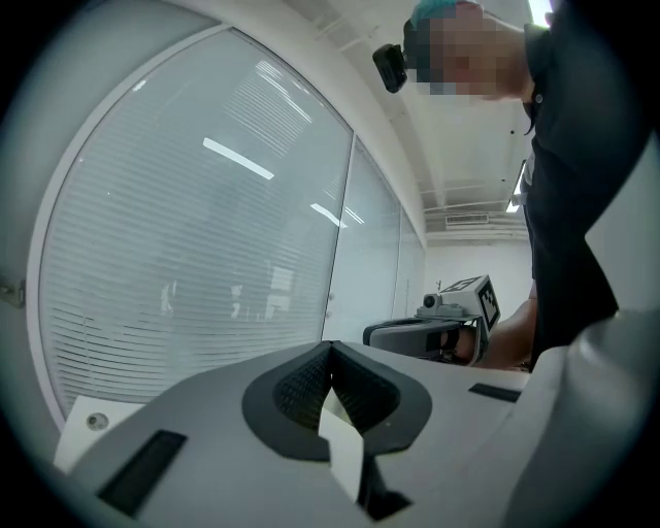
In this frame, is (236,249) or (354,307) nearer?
(236,249)

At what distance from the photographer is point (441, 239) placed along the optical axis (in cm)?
312.7

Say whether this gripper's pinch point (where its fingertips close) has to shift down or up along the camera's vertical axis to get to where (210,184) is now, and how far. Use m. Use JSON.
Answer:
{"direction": "up", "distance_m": 0.300}

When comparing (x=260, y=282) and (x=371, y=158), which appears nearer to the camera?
(x=260, y=282)

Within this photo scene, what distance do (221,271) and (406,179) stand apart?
8.307 feet

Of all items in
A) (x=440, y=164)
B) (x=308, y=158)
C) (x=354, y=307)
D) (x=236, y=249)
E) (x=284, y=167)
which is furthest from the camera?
(x=440, y=164)

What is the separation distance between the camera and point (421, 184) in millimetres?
2568

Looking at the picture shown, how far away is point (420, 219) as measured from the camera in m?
2.69

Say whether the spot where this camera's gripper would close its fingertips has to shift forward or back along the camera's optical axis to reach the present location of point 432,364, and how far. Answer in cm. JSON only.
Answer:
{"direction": "back", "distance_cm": 5.1}

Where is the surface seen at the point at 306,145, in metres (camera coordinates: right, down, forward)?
(-0.110, -0.582, 0.643)

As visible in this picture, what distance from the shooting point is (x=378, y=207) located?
1.25m

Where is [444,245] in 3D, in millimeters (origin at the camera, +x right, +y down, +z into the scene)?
(2684, -457, 3127)

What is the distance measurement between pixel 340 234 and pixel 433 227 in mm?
3376

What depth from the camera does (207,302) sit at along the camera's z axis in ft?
1.29

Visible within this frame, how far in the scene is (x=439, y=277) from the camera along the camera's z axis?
3.03m

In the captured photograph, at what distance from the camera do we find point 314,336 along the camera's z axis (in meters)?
0.73

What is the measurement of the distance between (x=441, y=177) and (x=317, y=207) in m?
2.92

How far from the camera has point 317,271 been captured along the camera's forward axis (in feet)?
2.42

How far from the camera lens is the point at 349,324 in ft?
3.03

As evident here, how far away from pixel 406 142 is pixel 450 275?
9.087ft

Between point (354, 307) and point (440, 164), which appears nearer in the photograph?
point (354, 307)

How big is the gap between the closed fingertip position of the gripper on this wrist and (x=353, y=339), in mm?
975

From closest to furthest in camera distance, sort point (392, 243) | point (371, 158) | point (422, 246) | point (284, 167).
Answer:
point (284, 167) → point (371, 158) → point (392, 243) → point (422, 246)

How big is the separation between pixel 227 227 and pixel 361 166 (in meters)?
1.03

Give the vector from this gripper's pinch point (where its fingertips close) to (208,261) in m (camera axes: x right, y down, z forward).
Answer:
(-0.364, -0.066, 0.283)

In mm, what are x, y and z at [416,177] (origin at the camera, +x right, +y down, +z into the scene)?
(1623, -1648, 2476)

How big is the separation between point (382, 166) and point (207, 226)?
1.50m
